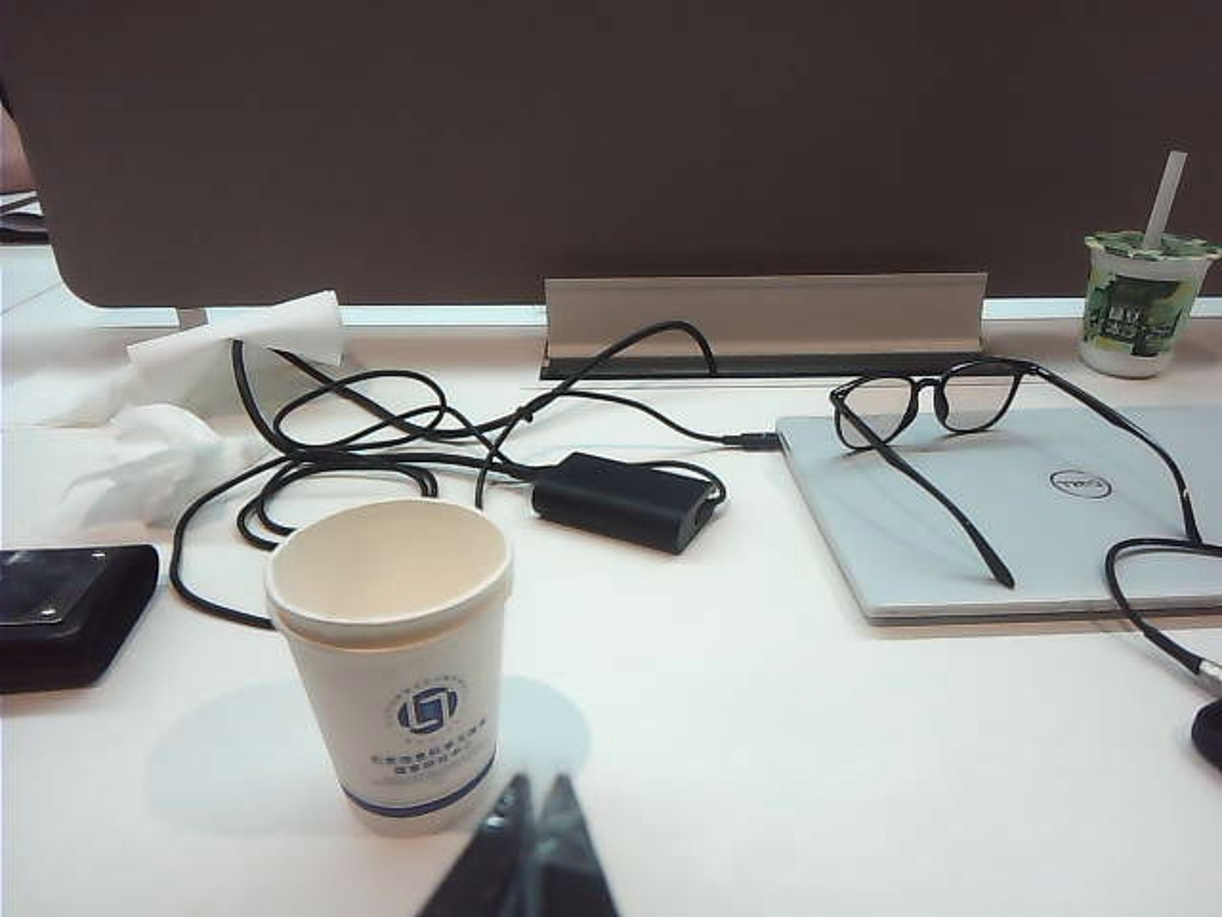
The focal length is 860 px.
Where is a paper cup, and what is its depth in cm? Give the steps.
Position in the image: (388, 593)
Opposite edges: (367, 809), (395, 500)
Apparent size = √((395 - 367)² + (809 - 500)²) = 310 px
Actual size ≈ 10.2 cm
Depth = focal length × actual size / apparent size = 860 × 10.2 / 310 = 28.3 cm
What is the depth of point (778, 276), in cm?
72.8
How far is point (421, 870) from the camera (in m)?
0.28
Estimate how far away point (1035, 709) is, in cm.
34.4
